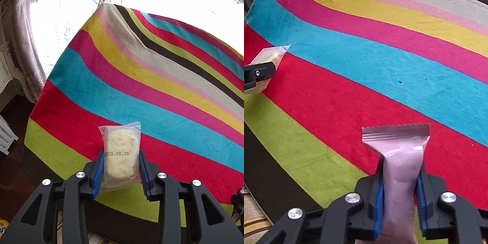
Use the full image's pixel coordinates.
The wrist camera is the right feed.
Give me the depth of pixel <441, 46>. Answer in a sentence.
The depth is 197 mm.
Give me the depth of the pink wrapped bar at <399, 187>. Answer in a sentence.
The depth is 93 mm.
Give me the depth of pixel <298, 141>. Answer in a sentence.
The depth is 173 mm.
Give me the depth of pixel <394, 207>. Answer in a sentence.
The depth is 92 mm.
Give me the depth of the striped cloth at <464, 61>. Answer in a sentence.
The depth is 180 mm.
